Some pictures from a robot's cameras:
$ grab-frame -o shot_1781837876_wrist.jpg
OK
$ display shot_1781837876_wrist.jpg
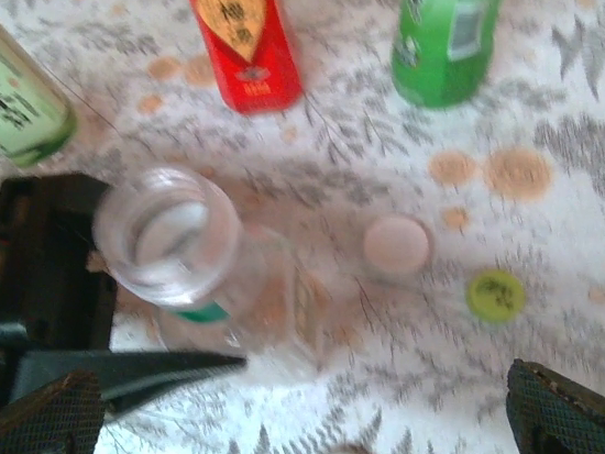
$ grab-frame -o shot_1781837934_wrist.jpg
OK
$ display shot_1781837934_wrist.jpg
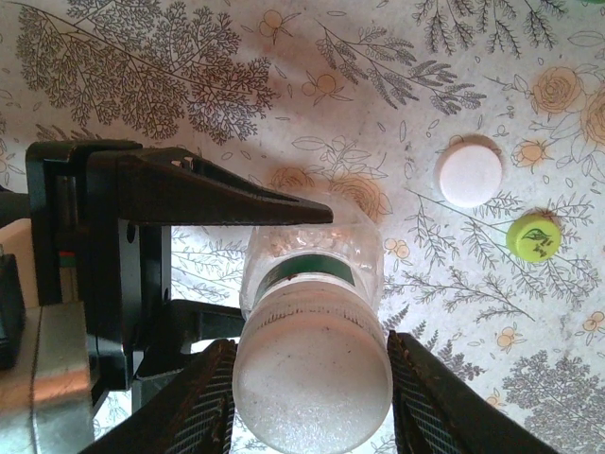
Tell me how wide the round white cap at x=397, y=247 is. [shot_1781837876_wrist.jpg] It's about 4.0 cm across.
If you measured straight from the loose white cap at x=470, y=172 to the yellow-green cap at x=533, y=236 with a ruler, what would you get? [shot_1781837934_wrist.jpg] Roughly 6.0 cm in a straight line.
